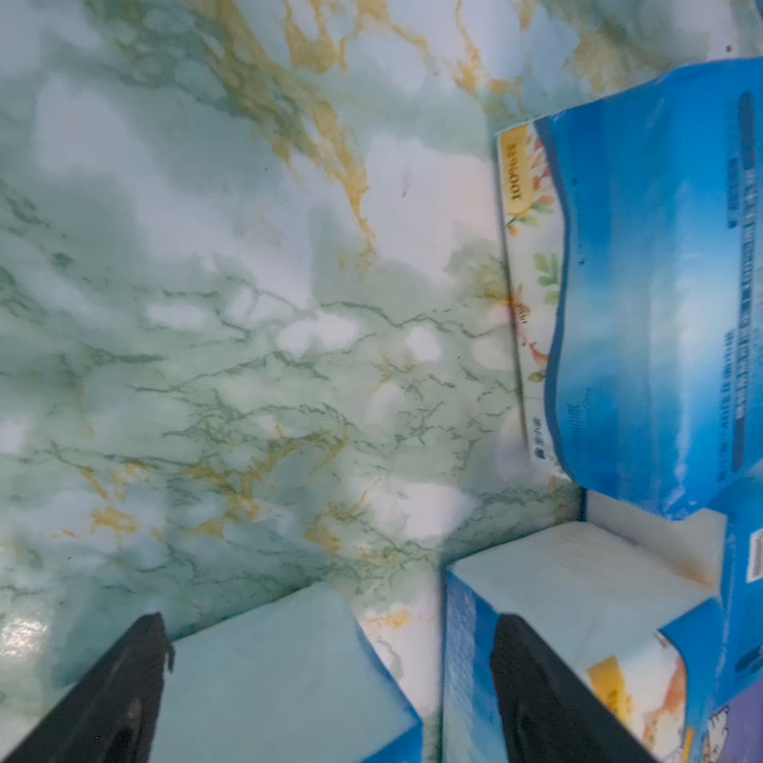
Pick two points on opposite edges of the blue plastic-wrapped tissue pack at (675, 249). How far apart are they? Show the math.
True size ≈ 13.2 cm
Edges: (659, 79), (701, 508)
Size in pixels = √((701 - 659)² + (508 - 79)²) = 431 px
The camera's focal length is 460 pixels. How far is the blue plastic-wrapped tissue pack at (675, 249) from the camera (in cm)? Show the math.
Distance from the camera = focal length · true size / size in pixels = 460 · 13.2 / 431 = 14.1 cm
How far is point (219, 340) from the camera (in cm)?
14.2
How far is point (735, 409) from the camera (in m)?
0.157
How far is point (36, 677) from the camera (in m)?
0.133
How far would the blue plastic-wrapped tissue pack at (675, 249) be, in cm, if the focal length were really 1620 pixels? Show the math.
Distance from the camera = focal length · true size / size in pixels = 1620 · 13.2 / 431 = 49.6 cm
